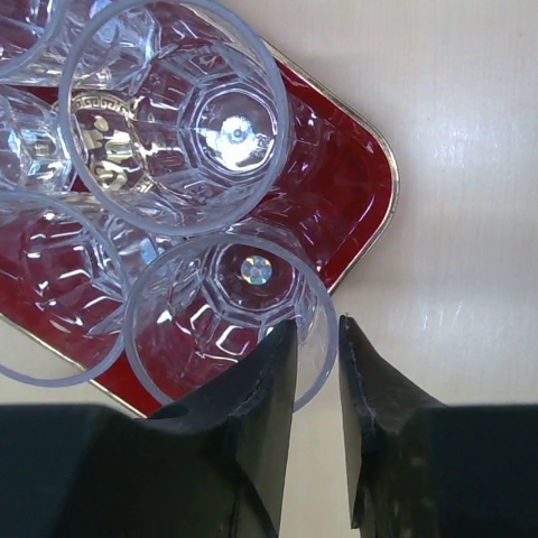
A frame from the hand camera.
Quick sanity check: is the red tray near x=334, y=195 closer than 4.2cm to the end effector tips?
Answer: no
